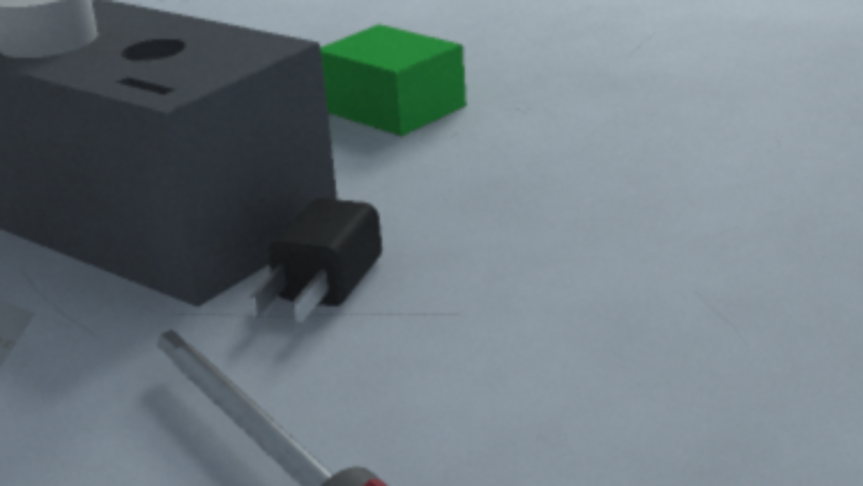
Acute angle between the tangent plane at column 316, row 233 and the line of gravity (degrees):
89
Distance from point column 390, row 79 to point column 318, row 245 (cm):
12
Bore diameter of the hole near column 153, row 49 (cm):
2
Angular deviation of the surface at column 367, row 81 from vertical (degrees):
0
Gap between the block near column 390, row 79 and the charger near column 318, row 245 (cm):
8
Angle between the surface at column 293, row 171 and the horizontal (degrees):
90
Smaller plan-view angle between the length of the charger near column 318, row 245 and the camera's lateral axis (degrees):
70
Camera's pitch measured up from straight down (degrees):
62
